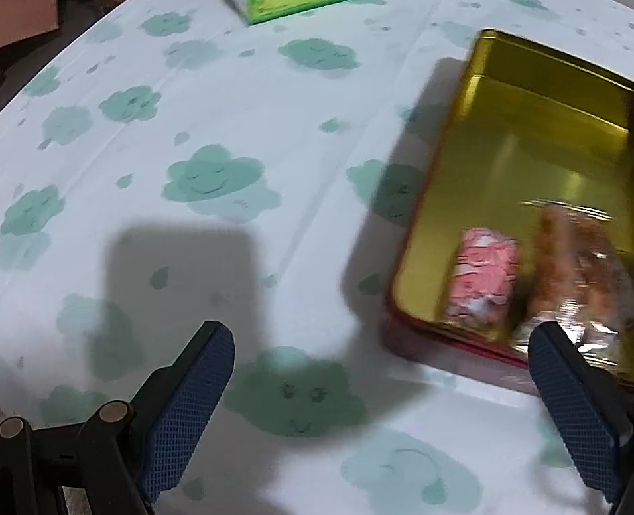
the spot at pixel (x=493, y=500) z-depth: 15.9 centimetres.
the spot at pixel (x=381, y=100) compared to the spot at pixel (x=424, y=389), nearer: The spot at pixel (x=424, y=389).
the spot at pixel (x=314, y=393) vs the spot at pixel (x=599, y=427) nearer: The spot at pixel (x=599, y=427).
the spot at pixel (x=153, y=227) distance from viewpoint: 24.3 centimetres.
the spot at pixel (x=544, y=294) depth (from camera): 15.1 centimetres.
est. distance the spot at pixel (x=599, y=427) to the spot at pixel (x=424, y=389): 13.1 centimetres.
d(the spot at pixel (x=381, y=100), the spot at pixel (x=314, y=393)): 20.9 centimetres.
